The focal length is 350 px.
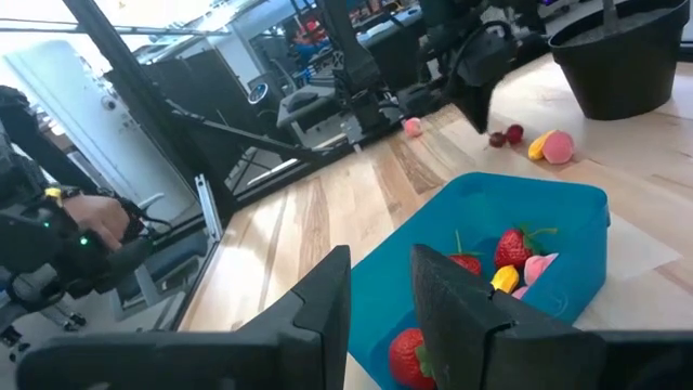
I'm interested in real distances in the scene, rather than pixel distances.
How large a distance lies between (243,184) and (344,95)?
0.293 meters

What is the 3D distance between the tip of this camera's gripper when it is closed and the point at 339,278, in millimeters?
32

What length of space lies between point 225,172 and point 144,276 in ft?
3.877

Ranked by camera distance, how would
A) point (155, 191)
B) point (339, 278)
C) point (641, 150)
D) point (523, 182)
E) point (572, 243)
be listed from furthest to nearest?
1. point (155, 191)
2. point (641, 150)
3. point (523, 182)
4. point (572, 243)
5. point (339, 278)

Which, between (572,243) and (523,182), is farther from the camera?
(523,182)

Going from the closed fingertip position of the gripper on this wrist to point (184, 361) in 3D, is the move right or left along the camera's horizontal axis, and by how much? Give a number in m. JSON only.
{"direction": "left", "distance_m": 0.027}

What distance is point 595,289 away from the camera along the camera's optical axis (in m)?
0.236

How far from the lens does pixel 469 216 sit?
321mm

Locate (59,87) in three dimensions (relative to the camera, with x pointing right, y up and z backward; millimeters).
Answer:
(-2682, 1014, -3228)

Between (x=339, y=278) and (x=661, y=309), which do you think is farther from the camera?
(x=661, y=309)

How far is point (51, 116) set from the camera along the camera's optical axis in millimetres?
3226

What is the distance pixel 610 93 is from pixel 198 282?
1.993 ft

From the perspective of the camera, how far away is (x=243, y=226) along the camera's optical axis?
671 millimetres

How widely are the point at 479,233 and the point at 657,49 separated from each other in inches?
10.19

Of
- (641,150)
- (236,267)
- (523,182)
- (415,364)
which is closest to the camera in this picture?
(415,364)

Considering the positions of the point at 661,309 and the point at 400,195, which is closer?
the point at 661,309

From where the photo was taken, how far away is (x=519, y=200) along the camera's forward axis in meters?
0.286

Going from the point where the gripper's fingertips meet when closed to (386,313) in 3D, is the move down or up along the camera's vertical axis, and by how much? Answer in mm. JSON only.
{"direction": "down", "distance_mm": 79}

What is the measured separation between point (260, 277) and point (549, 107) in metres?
0.468

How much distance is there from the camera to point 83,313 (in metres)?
2.707

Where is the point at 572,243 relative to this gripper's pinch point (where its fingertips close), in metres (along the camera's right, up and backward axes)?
(0.121, -0.009, -0.096)

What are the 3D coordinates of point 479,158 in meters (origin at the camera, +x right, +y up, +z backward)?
(0.176, 0.051, -0.469)

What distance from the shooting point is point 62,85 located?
324.0 centimetres

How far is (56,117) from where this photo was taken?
10.642ft

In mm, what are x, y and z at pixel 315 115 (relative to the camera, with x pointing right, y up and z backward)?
(-98, 247, -1074)

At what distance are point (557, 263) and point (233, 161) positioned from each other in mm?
659

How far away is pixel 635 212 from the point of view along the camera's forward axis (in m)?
0.281
